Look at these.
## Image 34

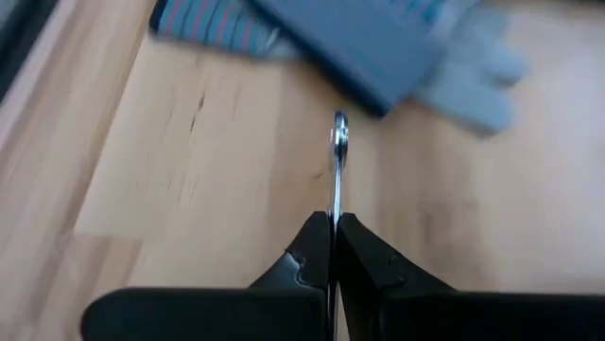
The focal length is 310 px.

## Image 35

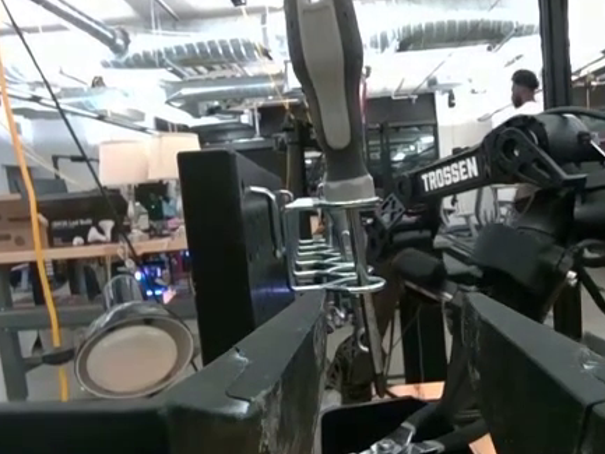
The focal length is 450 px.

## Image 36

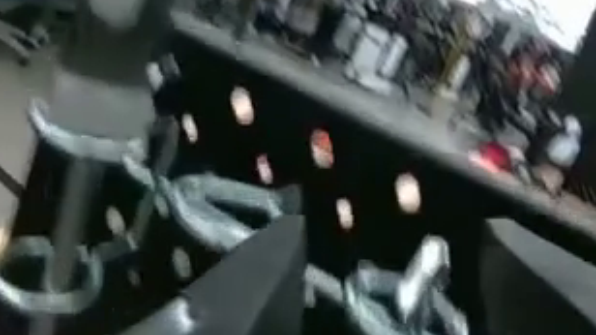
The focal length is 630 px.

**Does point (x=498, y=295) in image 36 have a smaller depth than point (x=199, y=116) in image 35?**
yes

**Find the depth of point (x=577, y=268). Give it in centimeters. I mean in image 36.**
approx. 8.1 cm

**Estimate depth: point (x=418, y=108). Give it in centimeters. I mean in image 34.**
approx. 20.3 cm

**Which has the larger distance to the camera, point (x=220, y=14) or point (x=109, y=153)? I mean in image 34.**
point (x=220, y=14)

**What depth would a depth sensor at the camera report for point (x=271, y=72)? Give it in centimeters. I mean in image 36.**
approx. 19.4 cm

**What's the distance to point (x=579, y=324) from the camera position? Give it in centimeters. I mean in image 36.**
approx. 7.0 cm

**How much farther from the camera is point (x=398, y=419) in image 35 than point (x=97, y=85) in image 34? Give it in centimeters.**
20.2 cm

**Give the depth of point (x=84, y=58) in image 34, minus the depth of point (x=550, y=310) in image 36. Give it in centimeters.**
9.9 cm

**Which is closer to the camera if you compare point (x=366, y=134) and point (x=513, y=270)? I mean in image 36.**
point (x=513, y=270)

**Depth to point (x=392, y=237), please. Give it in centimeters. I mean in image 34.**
approx. 16.5 cm

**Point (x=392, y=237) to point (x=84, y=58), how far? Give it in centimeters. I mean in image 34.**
approx. 20.4 cm

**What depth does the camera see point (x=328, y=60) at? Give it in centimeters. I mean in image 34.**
approx. 18.3 cm

